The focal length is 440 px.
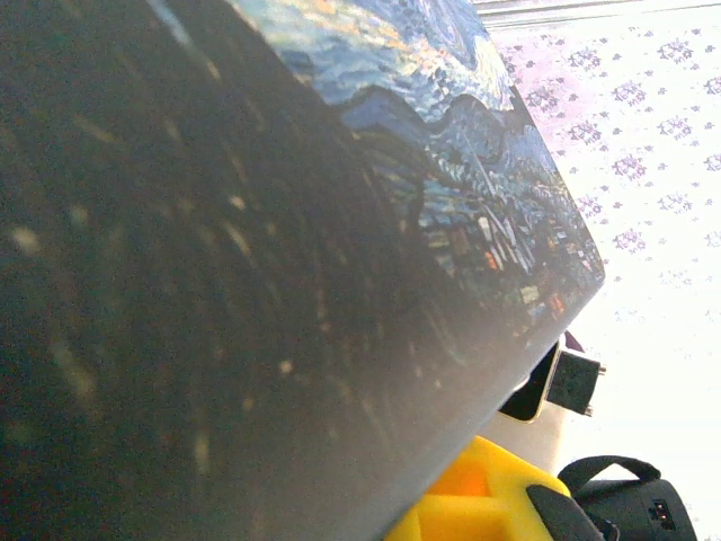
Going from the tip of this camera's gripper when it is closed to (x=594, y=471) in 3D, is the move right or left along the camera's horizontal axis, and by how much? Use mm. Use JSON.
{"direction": "right", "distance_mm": 123}

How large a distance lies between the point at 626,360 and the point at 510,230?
73.3 centimetres

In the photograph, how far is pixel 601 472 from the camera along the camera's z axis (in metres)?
0.242

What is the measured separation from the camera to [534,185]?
0.106 m

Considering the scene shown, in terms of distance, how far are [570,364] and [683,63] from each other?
72.8 centimetres

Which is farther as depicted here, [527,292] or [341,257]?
[527,292]

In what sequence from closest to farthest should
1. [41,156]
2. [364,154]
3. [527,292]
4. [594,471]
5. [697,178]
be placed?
[41,156] → [364,154] → [527,292] → [594,471] → [697,178]

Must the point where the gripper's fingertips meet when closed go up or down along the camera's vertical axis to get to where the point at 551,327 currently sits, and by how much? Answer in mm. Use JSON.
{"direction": "up", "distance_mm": 23}

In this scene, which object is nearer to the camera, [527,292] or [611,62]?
[527,292]

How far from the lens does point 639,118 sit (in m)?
0.688

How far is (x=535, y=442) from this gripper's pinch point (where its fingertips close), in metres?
0.131

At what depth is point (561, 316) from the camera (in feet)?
0.321

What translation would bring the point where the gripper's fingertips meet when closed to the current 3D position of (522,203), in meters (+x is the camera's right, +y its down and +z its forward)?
(0.033, -0.050, 0.005)

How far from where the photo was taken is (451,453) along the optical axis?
2.49 inches

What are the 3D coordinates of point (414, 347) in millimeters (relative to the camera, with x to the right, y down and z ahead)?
(7, 10, 60)

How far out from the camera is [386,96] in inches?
2.68

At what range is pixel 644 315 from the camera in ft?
2.264

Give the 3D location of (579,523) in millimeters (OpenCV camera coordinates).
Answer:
(26, 31, 54)

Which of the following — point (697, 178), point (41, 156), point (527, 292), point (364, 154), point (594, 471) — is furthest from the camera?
point (697, 178)

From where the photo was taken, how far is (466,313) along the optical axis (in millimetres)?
71

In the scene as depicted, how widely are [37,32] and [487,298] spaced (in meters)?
0.067

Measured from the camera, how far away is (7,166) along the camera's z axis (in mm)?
34

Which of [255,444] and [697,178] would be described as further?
[697,178]

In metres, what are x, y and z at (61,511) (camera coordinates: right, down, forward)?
(-0.023, 0.018, 0.032)

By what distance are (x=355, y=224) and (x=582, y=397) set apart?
0.171m

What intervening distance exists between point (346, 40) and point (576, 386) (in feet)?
0.574
